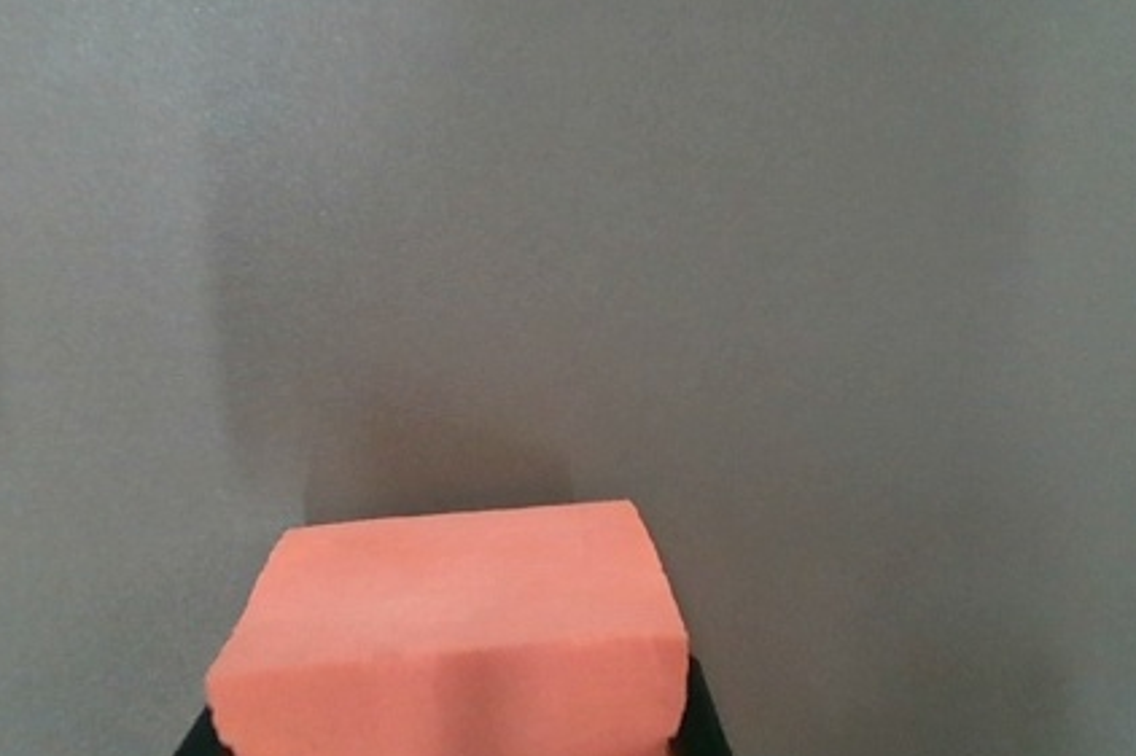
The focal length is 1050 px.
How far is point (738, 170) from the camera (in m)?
0.191
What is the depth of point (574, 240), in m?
0.190
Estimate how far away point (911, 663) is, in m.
0.201
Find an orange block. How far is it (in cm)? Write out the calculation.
Pixel: (448, 695)
Endpoints: (222, 734), (668, 734)
Apparent span = 668 - 222 = 446 px
Physical span ~ 5.4 cm
Distance from the camera = focal length * physical span / apparent span = 1050 * 5.4 / 446 = 12.7 cm
